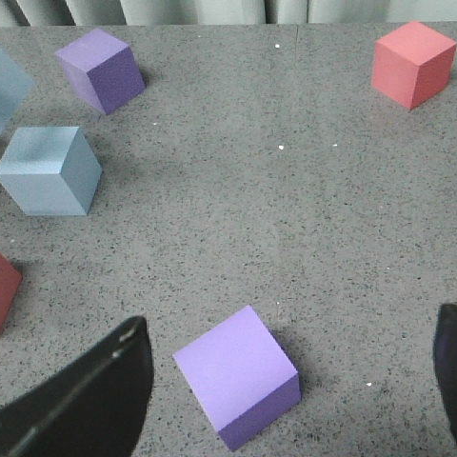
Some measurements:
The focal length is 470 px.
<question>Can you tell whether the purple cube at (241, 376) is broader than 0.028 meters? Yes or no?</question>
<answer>yes</answer>
